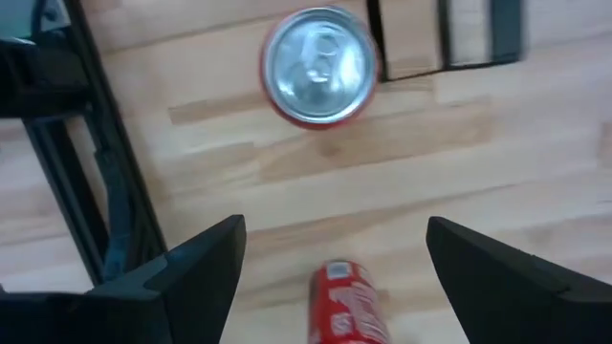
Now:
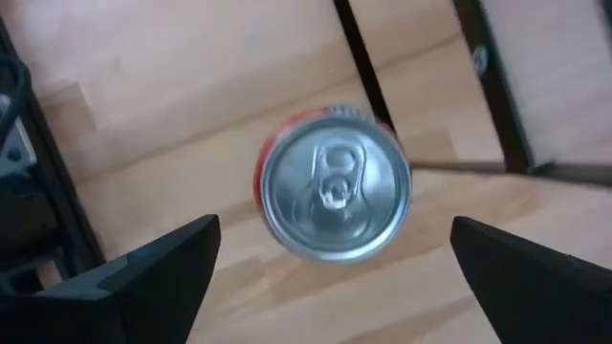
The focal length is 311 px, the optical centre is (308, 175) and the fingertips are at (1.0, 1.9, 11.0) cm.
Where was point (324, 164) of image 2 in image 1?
[314, 48]
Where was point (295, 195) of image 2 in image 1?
[290, 69]
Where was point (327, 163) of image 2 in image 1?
[316, 48]
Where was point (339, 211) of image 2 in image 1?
[322, 85]
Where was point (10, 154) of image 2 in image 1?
[47, 13]
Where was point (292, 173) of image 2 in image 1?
[290, 52]
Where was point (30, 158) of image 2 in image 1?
[64, 20]
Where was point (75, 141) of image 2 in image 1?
[101, 15]
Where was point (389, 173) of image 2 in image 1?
[360, 62]
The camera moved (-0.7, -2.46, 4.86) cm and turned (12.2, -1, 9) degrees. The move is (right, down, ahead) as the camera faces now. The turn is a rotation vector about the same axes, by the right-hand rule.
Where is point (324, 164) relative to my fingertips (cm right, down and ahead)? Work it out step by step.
Match in image 1: (314, 48)
Lens distortion: small
Corrected for the turn = (314, 48) rotated by (-12.2, 1, -9) degrees = (305, 120)
Shift in y = 120 - 164 = -44 px
Pixels from centre = 120 - 175 = -55 px
Depth = (focal length * move down - pixels from centre * move ahead) / shift = (311 * (-2.46) - (-55) * 4.86) / (-44) = (-765.06 - (-267.3)) / (-44) = -497.76 / (-44) = 11.3 cm
Right of the camera = (x - centre x) * depth / focal length = (324 - 308) * 11.3 / 311 = 0.6 cm
Down from the camera = (y - centre y) * depth / focal length = (164 - 175) * 11.3 / 311 = -0.4 cm
From the fingertips = (right, down, depth) - fingertips = (0.6, -0.4, 11.3) - (1.0, 1.9, 11.0) = (-0.4, -2.3, 0.3) cm
Between the fingers? no
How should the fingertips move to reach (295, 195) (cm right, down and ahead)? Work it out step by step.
Match in image 1: (290, 69)
Lens distortion: small
Corrected for the turn = (290, 69) rotated by (-12.2, 1, -9) degrees = (286, 142)
Shift in y = 142 - 195 = -53 px
Pixels from centre = 142 - 175 = -33 px
Depth = (focal length * move down - pixels from centre * move ahead) / shift = (311 * (-2.46) - (-33) * 4.86) / (-53) = (-765.06 - (-160.38)) / (-53) = -604.68 / (-53) = 11.4 cm
Right of the camera = (x - centre x) * depth / focal length = (295 - 308) * 11.4 / 311 = -0.5 cm
Down from the camera = (y - centre y) * depth / focal length = (195 - 175) * 11.4 / 311 = 0.7 cm
From the fingertips = (right, down, depth) - fingertips = (-0.5, 0.7, 11.4) - (1.0, 1.9, 11.0) = (-1.5, -1.2, 0.4) cm
Between the fingers? maybe
